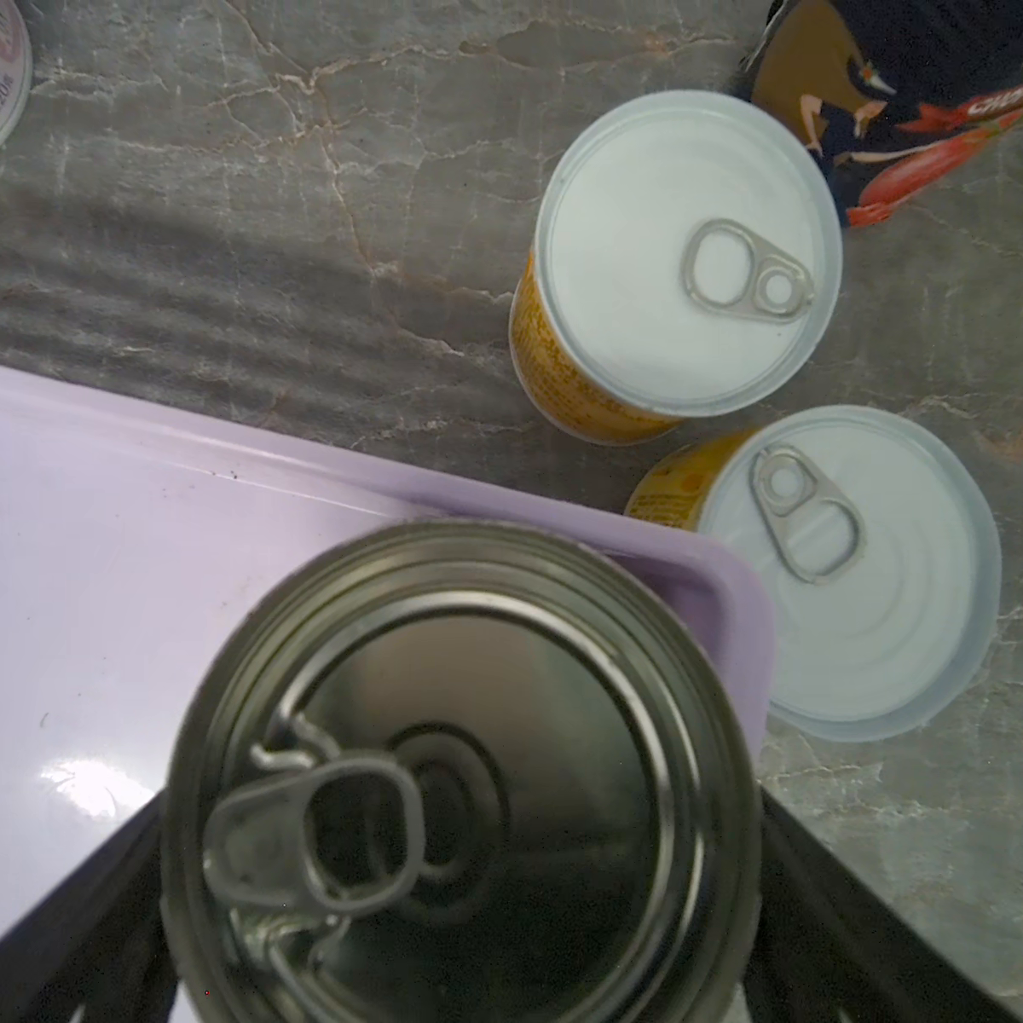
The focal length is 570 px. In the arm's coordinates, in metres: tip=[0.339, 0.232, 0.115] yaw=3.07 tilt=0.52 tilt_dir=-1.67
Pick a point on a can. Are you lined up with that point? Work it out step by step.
Can: at (679, 289)
Spot straight below the gripper: (449, 676)
Offset right in the picture ~ 0.054 m
Offset up in the picture ~ 0.100 m
Picture right, in the arm's axes = (cos(yaw), sin(yaw)) = (cos(3.07), sin(3.07)) = (-0.997, 0.072)
Picture up, in the arm's axes = (-sin(yaw), cos(yaw)) = (-0.072, -0.997)
Move = offset right * picture right + offset up * picture up = 0.054 * (-0.997, 0.072) + 0.100 * (-0.072, -0.997) = (-0.061, -0.096) m
New position = tip + move = (0.339, 0.232) + (-0.061, -0.096) = (0.278, 0.136) m
Distance to move = sqrt((-0.061)**2 + (-0.096)**2) = 0.114 m
Lined up (within 0.02 m)? 0.114 >= 0.02, so no
